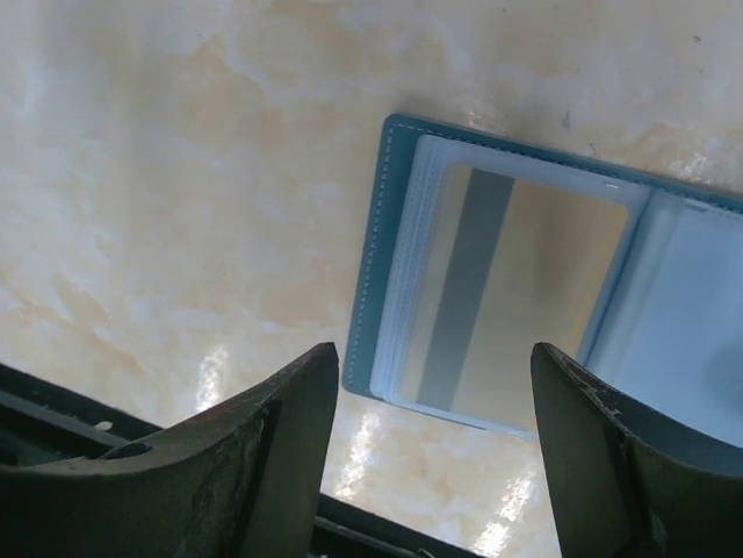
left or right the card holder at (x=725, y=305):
right
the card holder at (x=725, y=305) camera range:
15 centimetres
